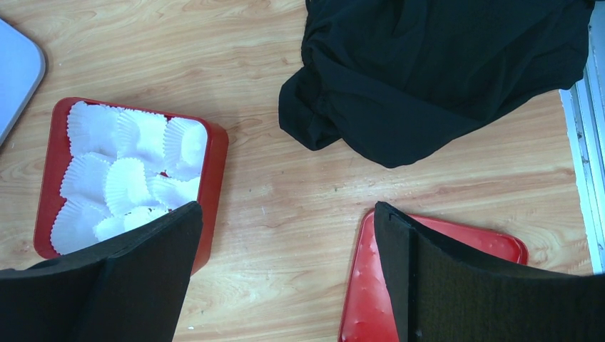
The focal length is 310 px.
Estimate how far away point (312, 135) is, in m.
0.344
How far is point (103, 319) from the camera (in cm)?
7.4
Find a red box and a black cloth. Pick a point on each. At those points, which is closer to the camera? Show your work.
Red box: at (57, 152), depth ≈ 35.3 cm
Black cloth: at (423, 67), depth ≈ 31.6 cm
Depths: 31.6 < 35.3
Closer to the camera: black cloth
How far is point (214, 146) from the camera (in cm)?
33.5
